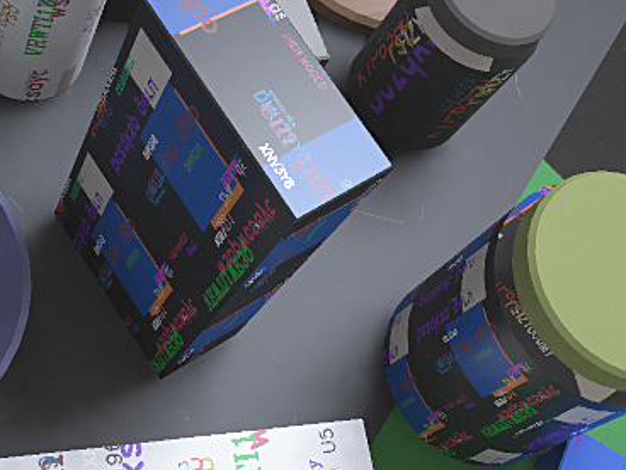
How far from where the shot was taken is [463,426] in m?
0.500

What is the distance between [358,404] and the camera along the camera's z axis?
1.738ft

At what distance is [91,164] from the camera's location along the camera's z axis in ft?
1.502

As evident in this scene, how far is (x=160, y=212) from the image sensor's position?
1.404 feet

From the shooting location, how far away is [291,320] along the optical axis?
0.534m

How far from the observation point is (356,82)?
57.7 centimetres

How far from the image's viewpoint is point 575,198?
0.451 meters
